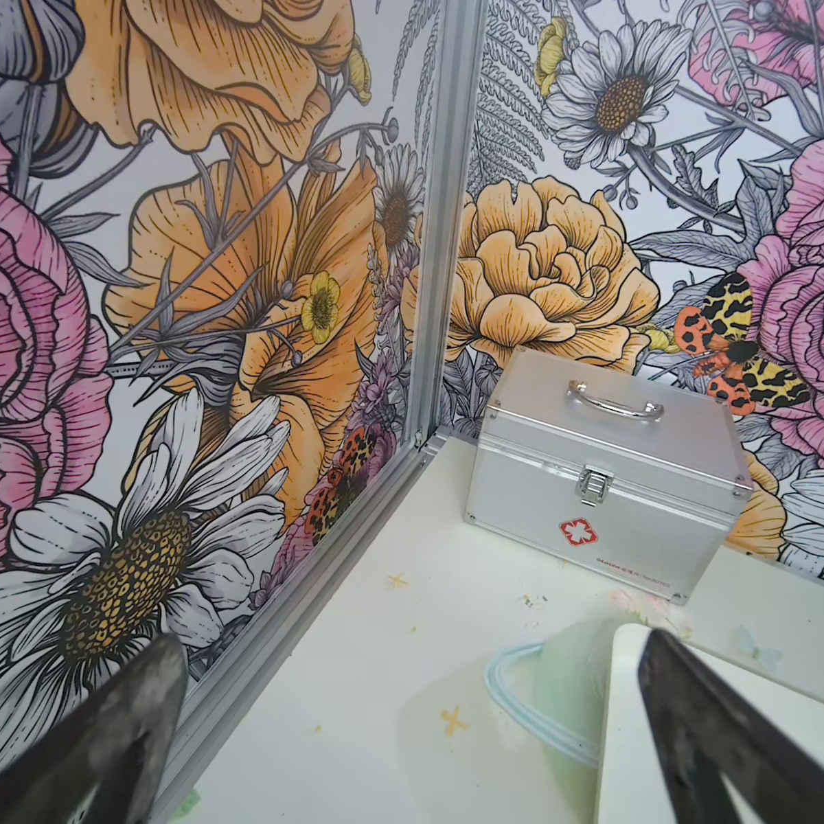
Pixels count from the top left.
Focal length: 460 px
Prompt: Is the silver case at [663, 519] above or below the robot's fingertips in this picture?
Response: Above.

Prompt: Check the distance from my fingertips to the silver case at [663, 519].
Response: Roughly 17.3 inches.

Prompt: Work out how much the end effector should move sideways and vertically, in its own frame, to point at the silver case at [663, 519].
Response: Right by 9.5 inches and down by 8.6 inches.

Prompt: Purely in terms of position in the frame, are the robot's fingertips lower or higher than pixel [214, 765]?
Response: Higher.

